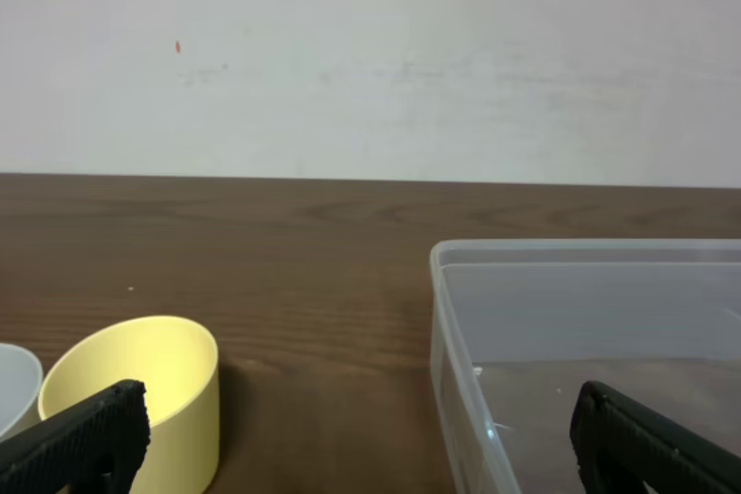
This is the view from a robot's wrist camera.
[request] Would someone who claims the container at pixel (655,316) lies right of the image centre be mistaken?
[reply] no
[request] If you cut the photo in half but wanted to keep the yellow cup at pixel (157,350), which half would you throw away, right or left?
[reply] right
